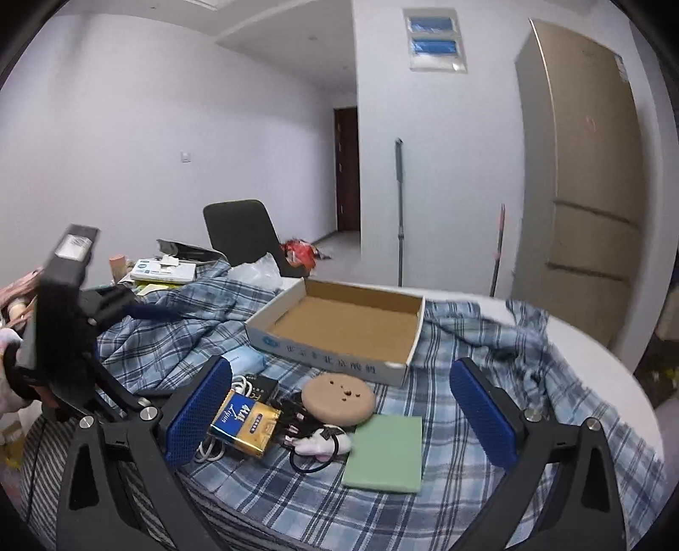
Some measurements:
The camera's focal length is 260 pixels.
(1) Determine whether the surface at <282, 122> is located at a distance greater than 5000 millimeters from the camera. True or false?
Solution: false
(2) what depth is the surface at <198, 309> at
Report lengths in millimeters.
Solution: Depth: 437 millimeters.
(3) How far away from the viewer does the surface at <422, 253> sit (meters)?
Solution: Roughly 1.440 meters from the viewpoint.
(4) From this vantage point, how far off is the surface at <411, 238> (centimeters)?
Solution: 143.6 centimeters from the camera.
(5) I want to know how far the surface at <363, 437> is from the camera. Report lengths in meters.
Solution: Around 0.227 meters.
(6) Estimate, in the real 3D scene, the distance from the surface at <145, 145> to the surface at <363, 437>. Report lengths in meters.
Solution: I'd say 1.936 meters.
